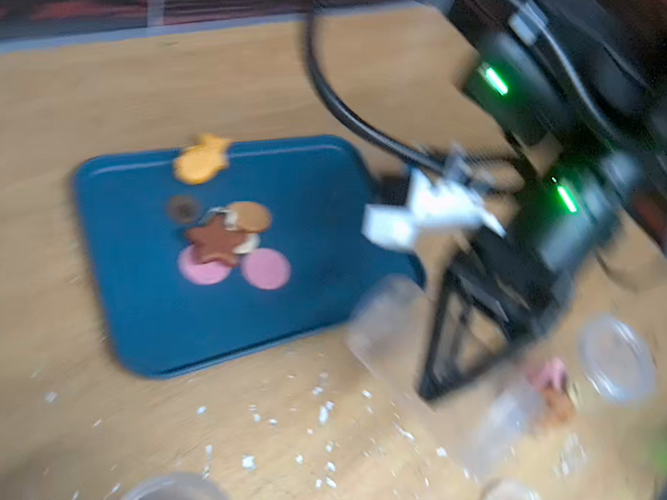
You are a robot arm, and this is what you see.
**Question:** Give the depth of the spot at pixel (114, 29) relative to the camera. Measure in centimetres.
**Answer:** 61.1 centimetres or so.

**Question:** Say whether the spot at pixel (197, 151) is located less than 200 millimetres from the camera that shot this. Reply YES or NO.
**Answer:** NO.

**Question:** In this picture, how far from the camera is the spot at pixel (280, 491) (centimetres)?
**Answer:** I'd say 36.8 centimetres.

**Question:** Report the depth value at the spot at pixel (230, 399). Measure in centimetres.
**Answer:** Depth: 39.6 centimetres.

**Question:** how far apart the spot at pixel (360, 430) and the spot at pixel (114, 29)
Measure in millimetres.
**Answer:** They're about 521 millimetres apart.

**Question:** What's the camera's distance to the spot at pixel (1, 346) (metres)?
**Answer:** Around 0.364 metres.

